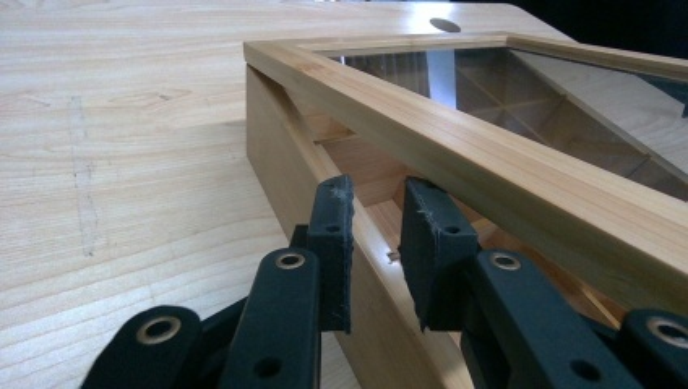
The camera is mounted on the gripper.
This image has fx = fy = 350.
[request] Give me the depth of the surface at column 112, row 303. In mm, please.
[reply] 174 millimetres.
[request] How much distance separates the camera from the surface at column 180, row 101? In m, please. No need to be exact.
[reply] 0.29 metres.
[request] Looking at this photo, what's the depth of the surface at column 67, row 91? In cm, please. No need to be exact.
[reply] 27 centimetres.
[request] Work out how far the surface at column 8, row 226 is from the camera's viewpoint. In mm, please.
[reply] 191 millimetres.
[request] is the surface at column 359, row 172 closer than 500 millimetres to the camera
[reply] Yes.
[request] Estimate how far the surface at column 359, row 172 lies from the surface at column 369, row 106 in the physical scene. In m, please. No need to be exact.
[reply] 0.10 metres.
